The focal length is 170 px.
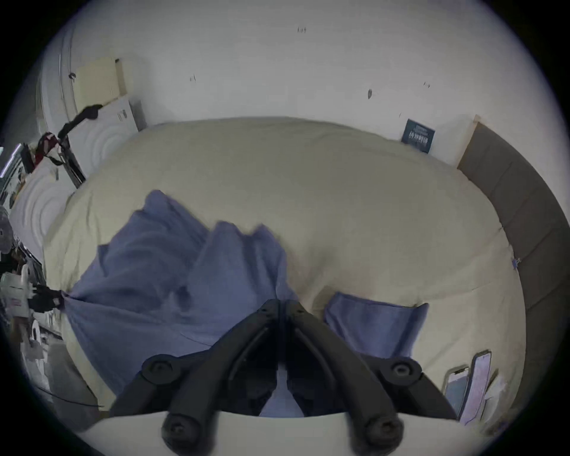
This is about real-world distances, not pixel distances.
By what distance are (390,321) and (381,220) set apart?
0.185 meters

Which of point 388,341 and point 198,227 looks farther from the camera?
point 198,227

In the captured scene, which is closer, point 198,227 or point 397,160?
point 198,227

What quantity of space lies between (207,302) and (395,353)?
0.857ft

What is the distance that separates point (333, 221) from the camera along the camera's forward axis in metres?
0.288

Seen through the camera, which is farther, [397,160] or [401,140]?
[401,140]

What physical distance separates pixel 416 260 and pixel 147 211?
0.536 meters

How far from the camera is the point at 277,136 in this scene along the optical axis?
525 mm

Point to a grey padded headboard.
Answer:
[519, 222]

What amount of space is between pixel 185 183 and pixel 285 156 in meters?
0.267

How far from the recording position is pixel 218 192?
0.332 meters

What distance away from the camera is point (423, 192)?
1.150 feet

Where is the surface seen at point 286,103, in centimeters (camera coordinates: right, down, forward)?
(0.7, -62.6, 70.0)

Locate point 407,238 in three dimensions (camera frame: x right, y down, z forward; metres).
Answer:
(0.229, 0.020, 0.262)

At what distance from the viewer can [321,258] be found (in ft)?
0.803

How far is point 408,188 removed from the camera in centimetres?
35.7

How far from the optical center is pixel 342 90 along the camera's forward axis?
1.911 feet

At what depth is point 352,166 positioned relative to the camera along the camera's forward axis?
1.342 feet
